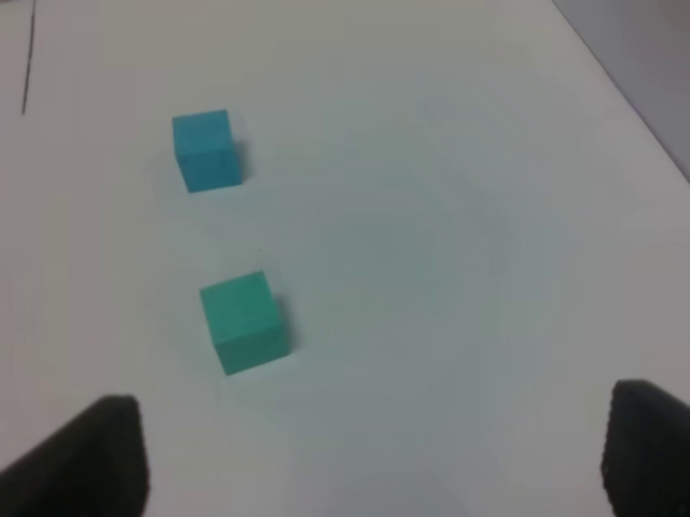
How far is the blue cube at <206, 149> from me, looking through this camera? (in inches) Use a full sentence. In this image, the depth of the blue cube at <206, 149> is roughly 17 in.
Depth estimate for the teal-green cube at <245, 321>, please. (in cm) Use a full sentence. The teal-green cube at <245, 321> lies at roughly 35 cm from the camera.
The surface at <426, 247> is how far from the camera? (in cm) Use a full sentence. From the viewpoint of this photo, the surface at <426, 247> is 43 cm away.
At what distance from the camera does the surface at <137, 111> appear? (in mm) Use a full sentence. Measured from the camera, the surface at <137, 111> is 516 mm away.
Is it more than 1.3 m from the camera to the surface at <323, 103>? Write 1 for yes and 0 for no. 0
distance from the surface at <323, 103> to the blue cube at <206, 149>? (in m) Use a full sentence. As the crow flies, the surface at <323, 103> to the blue cube at <206, 149> is 0.13 m.
